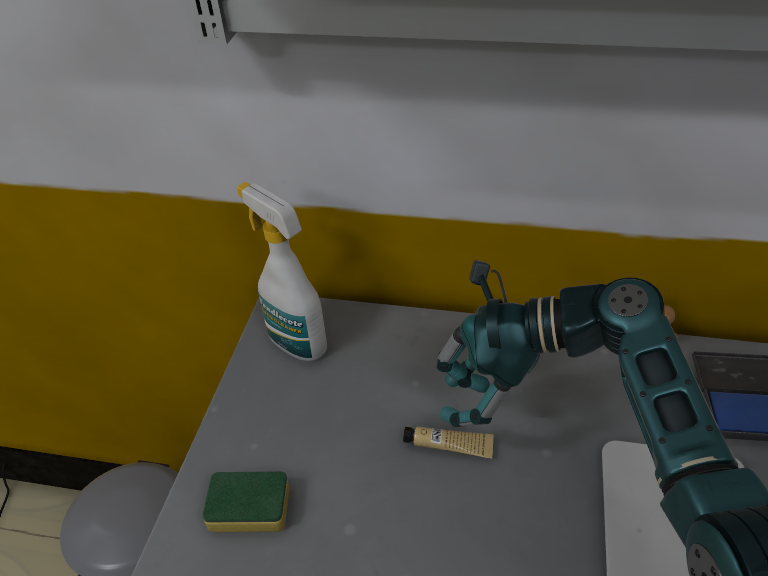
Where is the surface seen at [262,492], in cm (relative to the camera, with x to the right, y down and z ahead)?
(-14.7, 24.7, 84.4)

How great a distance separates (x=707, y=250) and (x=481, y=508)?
1.519 ft

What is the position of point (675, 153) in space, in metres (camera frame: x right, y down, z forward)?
(0.359, -0.166, 0.859)

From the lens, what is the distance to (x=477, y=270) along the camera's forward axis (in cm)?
80.2

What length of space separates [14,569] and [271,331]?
44.12 inches

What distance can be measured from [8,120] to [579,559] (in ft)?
3.214

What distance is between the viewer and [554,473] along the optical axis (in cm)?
88.1

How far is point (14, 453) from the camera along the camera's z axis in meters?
1.732

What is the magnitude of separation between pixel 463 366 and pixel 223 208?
46.6cm

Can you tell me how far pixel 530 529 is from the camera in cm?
82.8

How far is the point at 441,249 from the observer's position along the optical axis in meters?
1.035

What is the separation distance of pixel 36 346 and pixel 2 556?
63.6 centimetres

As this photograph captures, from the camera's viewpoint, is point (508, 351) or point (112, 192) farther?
point (112, 192)

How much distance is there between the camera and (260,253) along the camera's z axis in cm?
111.2

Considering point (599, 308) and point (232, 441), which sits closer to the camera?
point (599, 308)

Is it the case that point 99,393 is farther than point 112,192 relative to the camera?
Yes

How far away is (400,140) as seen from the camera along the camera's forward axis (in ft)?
3.020

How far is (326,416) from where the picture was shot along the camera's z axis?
96.2cm

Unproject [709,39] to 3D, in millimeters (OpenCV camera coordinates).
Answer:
(326, -249, 698)

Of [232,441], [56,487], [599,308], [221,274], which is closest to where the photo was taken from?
[599,308]

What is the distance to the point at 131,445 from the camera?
1.614m

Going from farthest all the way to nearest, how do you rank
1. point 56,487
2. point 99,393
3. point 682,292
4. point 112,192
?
point 56,487 → point 99,393 → point 112,192 → point 682,292

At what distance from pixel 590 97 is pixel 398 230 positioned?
33.0cm
